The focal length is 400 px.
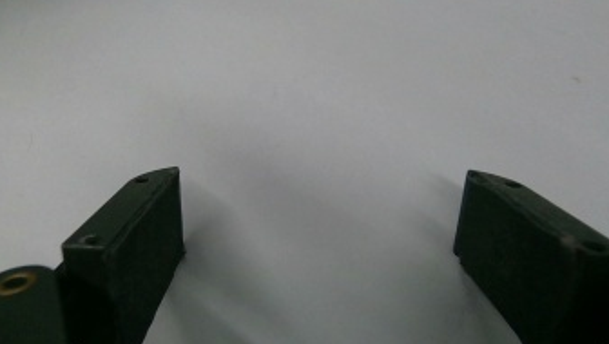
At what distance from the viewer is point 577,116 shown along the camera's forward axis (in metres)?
0.131

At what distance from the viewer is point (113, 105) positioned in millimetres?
123

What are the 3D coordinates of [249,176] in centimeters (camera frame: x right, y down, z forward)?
(-1.6, 0.1, 11.4)

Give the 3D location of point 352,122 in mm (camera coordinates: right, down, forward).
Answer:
(15, -16, 125)

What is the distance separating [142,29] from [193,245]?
8.5 centimetres

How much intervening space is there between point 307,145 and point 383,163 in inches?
0.91

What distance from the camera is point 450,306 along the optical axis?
0.329ft

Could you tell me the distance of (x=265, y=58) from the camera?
135 millimetres

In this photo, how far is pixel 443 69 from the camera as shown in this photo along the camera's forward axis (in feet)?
0.450

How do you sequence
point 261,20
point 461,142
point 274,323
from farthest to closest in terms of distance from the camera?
1. point 261,20
2. point 461,142
3. point 274,323

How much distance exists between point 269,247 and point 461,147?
6.6 cm

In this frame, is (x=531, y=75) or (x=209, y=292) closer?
(x=209, y=292)

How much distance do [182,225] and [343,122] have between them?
58mm

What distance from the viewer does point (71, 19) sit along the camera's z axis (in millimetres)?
139

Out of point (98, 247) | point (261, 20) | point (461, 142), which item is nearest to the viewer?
point (98, 247)

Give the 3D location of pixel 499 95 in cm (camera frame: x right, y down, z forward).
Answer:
(6.4, -2.6, 13.3)

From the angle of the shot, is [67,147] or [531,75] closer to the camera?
[67,147]

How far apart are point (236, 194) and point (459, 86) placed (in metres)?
0.083

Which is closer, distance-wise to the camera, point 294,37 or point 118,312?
point 118,312

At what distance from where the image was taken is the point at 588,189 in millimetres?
118

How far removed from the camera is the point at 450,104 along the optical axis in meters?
0.130

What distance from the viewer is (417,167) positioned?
0.119 metres
